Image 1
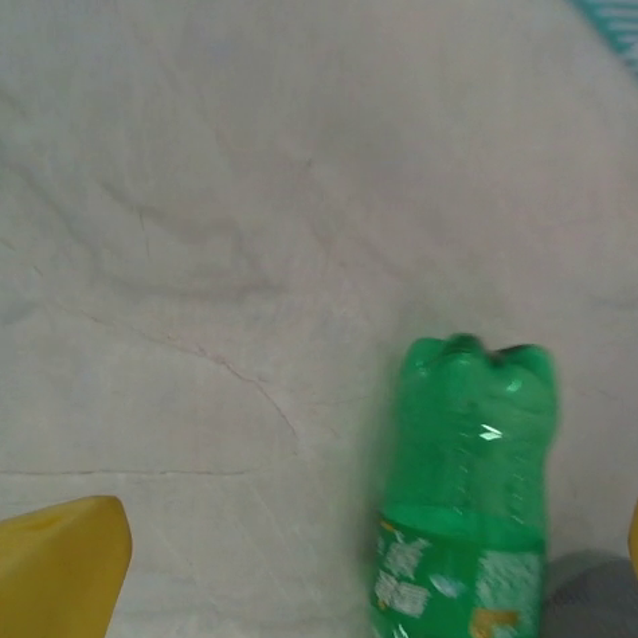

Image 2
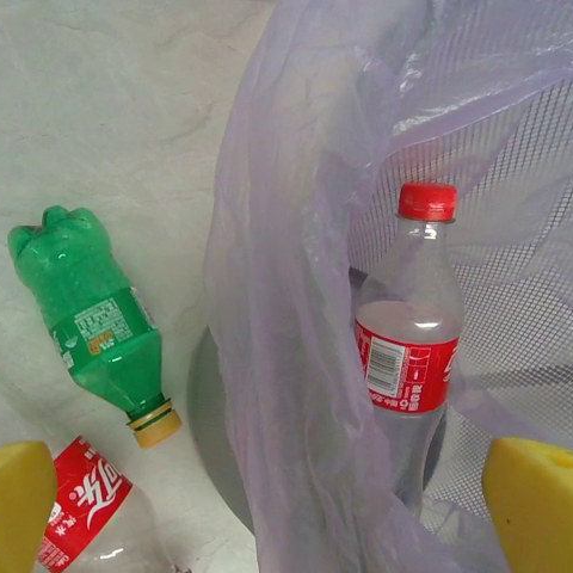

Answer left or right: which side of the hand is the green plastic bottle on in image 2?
left

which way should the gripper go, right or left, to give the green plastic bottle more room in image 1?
left

